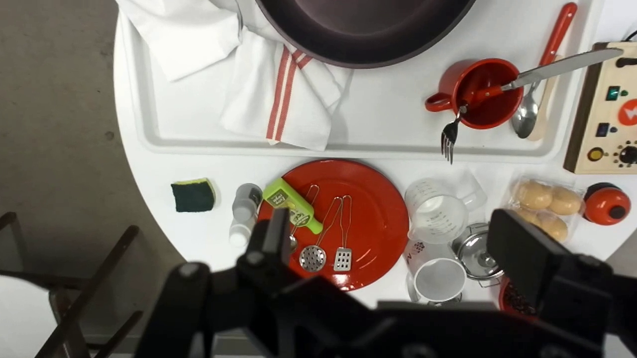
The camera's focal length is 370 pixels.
How far back from the lens is the sponge at 193,195 (millimetres)?
Answer: 609
Give your best guess for how wide the sponge at 193,195 is. [millimetres]
Answer: 71
What's the distance from my viewpoint to the red plate at 373,214 (millimetres)?
Answer: 601
How far off is the white tray at 209,149 from whoever took this picture (millimetres)?
Answer: 570
